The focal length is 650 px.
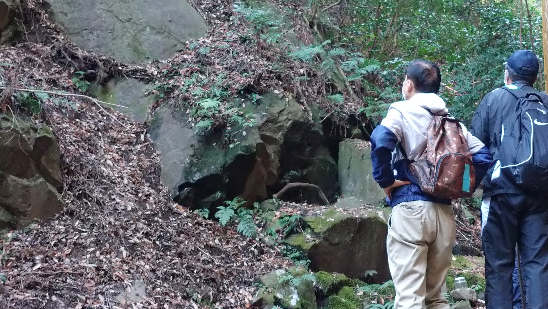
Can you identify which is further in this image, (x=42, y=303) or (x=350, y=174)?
(x=350, y=174)

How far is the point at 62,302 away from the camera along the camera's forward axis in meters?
6.06

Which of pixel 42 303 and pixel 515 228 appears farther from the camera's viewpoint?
pixel 42 303

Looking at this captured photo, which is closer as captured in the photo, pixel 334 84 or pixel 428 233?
pixel 428 233

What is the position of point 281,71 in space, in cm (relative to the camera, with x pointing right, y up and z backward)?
(11, 118, -929)

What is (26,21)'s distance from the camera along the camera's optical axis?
9269mm

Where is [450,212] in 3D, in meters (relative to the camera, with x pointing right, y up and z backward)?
(1.19, -0.40, -4.35)

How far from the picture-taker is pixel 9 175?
679 centimetres

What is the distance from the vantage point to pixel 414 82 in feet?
14.7

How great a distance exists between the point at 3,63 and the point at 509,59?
562cm

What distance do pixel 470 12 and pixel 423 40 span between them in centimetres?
180

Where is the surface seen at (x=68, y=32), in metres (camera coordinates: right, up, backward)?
(-2.84, 1.72, -9.53)

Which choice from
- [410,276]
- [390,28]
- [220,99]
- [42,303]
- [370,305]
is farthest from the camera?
[390,28]

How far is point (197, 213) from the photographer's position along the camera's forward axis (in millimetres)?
8027

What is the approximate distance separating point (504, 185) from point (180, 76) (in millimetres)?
5699

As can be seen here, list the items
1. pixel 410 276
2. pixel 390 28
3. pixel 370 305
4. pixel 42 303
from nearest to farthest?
pixel 410 276
pixel 42 303
pixel 370 305
pixel 390 28

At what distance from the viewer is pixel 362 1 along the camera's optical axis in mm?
13206

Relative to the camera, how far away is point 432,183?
163 inches

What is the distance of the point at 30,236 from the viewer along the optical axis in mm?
6668

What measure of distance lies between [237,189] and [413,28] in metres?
6.19

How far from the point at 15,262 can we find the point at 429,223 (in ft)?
12.9

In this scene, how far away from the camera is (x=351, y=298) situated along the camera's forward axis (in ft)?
24.2

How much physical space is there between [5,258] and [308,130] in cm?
419
